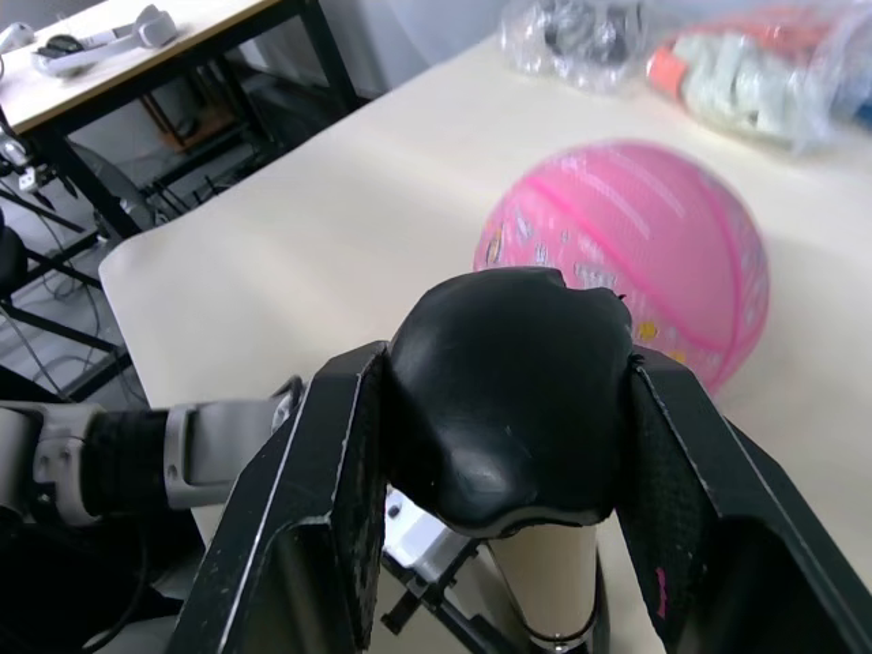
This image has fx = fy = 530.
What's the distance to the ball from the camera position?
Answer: 27.4 cm
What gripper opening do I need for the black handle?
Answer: 3.7 cm
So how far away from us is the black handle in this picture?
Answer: 7.5 cm
